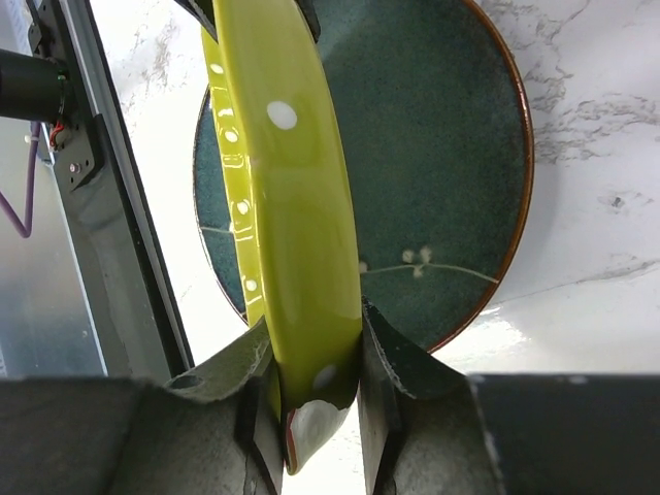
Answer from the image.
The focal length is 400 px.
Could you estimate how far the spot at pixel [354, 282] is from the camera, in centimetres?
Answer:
9.9 cm.
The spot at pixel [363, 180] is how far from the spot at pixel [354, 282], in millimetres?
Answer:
133 mm.
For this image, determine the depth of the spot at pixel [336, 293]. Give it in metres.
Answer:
0.095 m.
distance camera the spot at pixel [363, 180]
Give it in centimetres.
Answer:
22.3 cm.
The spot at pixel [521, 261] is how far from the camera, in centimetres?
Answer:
18.6 cm.
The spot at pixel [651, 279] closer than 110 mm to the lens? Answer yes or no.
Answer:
No.
